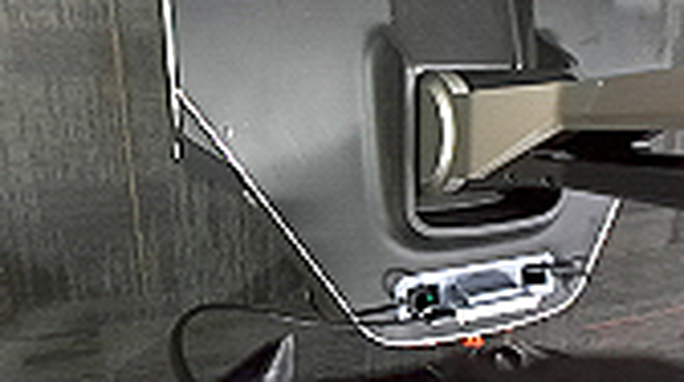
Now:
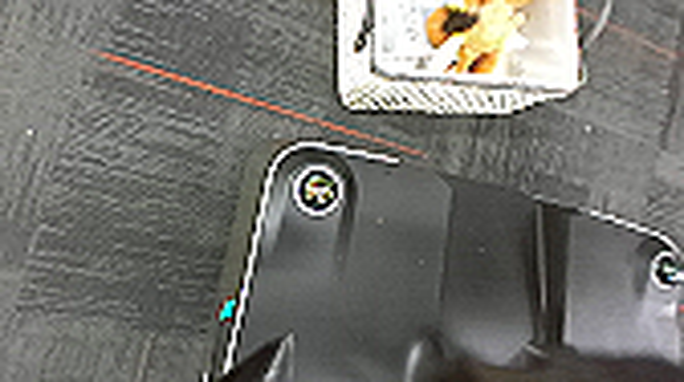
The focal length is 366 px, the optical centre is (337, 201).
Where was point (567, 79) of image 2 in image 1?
out of view
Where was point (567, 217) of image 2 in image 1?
out of view
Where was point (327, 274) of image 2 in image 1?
out of view
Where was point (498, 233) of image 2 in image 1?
out of view
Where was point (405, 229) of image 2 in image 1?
out of view
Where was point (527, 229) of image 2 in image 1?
out of view
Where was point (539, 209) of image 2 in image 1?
out of view
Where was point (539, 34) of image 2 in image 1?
out of view
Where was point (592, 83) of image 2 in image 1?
out of view
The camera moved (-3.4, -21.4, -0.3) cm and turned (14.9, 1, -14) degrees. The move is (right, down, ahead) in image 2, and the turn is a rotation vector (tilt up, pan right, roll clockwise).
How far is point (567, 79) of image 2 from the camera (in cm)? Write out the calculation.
In image 1: out of view, so can't triangulate
Depth ≈ 63.6 cm
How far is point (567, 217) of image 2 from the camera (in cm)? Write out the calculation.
In image 1: out of view, so can't triangulate
Depth ≈ 51.9 cm
